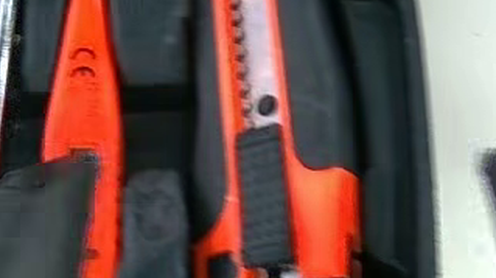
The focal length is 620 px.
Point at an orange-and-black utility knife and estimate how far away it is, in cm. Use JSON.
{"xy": [272, 176], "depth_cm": 13.1}
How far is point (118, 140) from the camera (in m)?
0.142
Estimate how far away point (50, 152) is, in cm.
13.7
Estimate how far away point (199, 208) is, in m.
0.137
